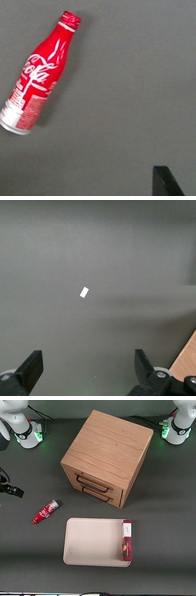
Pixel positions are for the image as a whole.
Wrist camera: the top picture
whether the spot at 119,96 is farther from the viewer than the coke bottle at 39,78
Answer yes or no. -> yes
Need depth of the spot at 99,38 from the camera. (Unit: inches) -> 18 inches
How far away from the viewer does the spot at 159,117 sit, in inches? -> 19 inches
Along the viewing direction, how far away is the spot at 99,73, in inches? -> 18 inches
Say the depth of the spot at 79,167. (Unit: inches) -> 20 inches
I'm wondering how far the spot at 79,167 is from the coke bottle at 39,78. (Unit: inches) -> 7 inches
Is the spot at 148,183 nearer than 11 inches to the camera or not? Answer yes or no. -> no
